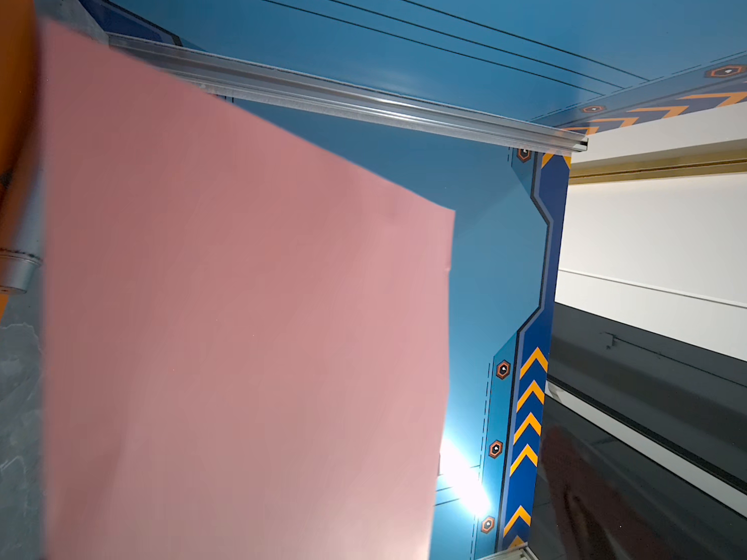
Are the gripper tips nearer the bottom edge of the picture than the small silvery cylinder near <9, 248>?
yes

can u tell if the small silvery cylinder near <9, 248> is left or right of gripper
left

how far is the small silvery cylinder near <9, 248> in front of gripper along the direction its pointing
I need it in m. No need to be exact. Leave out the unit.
0.16

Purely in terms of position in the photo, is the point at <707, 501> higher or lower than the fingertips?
lower

